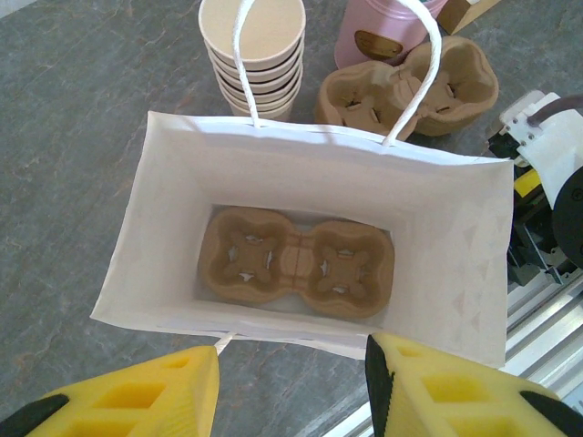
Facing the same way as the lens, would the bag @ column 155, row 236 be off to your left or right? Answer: Left.
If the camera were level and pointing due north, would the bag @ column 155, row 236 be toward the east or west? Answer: West.
